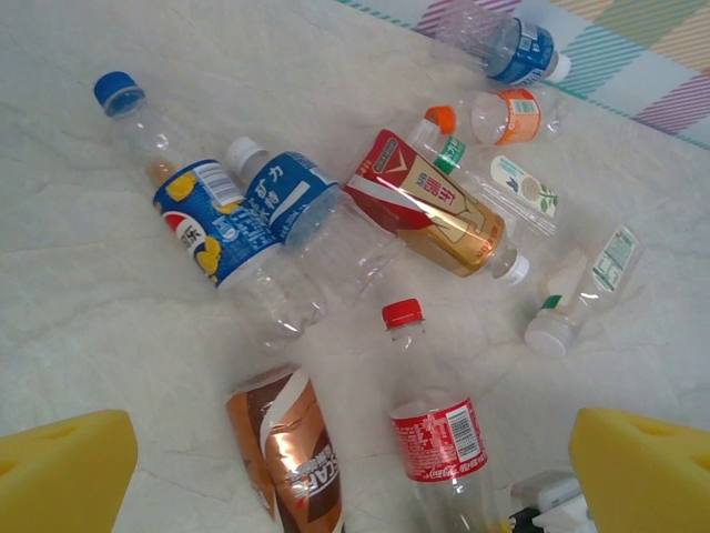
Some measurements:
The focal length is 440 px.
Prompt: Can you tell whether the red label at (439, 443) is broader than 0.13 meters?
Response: no

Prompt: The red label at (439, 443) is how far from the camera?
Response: about 11.9 inches

